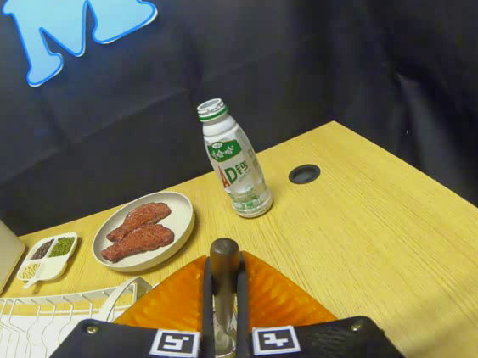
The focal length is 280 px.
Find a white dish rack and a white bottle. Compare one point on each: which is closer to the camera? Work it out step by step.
White dish rack: pixel (45, 321), depth ≈ 27.0 cm
White bottle: pixel (230, 151), depth ≈ 33.7 cm
Depths: 27.0 < 33.7
Closer to the camera: white dish rack
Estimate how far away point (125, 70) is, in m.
0.549
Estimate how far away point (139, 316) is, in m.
0.081
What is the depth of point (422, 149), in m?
0.614
